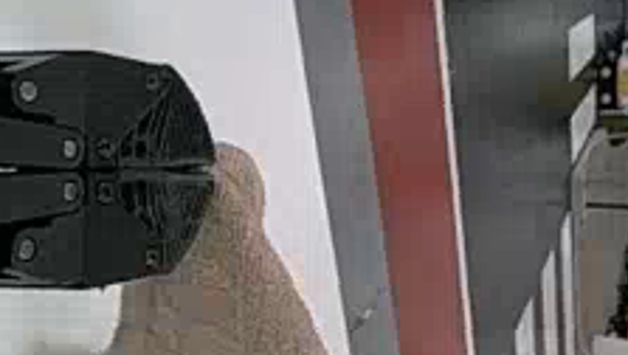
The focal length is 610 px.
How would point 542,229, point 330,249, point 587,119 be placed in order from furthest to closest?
point 587,119
point 542,229
point 330,249

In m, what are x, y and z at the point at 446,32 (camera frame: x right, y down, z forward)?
(0.689, -0.755, 3.098)

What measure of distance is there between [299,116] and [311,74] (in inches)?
58.15

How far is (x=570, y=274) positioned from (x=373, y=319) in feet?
15.283

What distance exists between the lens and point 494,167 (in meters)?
3.898

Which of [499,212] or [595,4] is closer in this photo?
[499,212]

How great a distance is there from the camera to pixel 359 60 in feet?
7.646

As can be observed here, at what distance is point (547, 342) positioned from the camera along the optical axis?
17.780ft

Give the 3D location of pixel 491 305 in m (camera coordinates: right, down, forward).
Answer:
(1.177, 0.854, 3.928)

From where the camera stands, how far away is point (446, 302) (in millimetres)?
3203

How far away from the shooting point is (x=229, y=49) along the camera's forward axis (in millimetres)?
512

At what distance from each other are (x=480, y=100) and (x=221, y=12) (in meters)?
3.325

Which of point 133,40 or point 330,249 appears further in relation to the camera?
point 330,249

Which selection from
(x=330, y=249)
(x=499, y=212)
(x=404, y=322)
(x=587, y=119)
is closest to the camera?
(x=330, y=249)

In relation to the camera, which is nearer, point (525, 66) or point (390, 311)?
point (390, 311)

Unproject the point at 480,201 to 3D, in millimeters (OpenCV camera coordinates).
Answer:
(1031, 150, 3679)

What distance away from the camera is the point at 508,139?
4.203 meters

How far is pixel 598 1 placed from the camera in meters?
7.836

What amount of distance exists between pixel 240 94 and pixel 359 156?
1.841 metres

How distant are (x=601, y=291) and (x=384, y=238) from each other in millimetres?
7074

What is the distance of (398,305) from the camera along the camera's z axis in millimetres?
2691

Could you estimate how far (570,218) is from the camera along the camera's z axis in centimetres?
637.0

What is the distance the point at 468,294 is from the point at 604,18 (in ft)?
21.917
